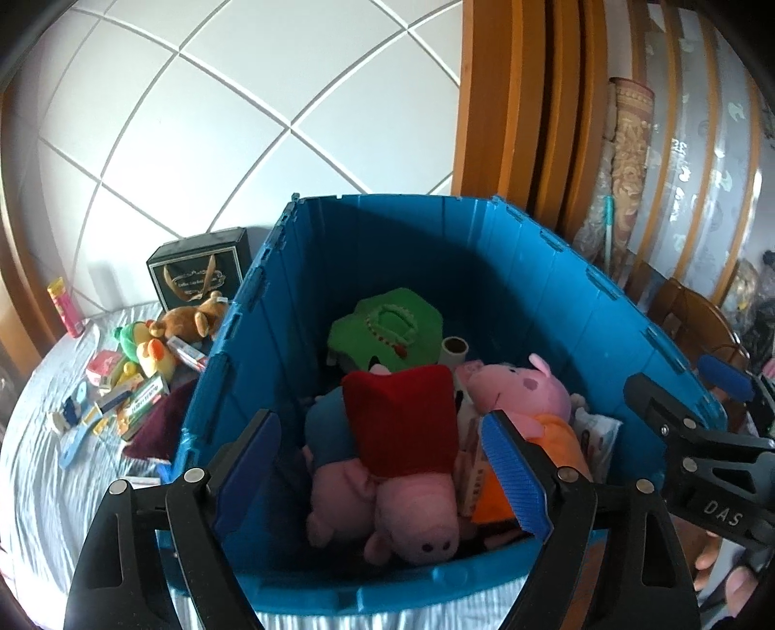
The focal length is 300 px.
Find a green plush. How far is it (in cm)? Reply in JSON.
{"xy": [388, 330], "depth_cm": 50.3}
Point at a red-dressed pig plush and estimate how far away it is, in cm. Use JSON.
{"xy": [402, 432], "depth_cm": 23.8}
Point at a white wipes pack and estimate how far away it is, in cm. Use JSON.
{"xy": [598, 432], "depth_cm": 24.7}
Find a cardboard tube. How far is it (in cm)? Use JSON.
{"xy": [456, 347], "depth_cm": 50.4}
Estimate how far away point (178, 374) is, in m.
0.52
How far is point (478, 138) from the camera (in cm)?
62.3
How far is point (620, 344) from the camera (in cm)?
25.4
